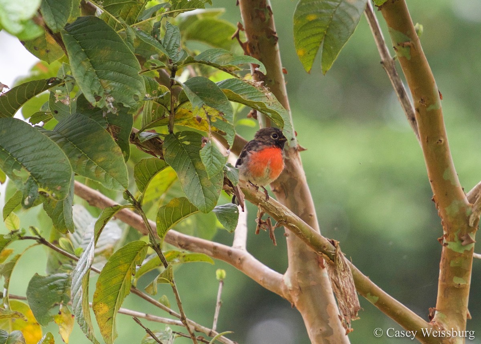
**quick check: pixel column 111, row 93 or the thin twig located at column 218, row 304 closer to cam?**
Pixel column 111, row 93

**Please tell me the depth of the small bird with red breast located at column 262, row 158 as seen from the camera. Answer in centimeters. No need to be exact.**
About 91 cm

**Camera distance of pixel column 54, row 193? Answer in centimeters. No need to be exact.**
About 48 cm

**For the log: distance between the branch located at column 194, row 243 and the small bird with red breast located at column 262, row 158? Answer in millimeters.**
About 163 mm

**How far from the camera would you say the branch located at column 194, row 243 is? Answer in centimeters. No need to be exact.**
About 82 cm

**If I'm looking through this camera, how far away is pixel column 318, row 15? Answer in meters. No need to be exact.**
About 0.62 m

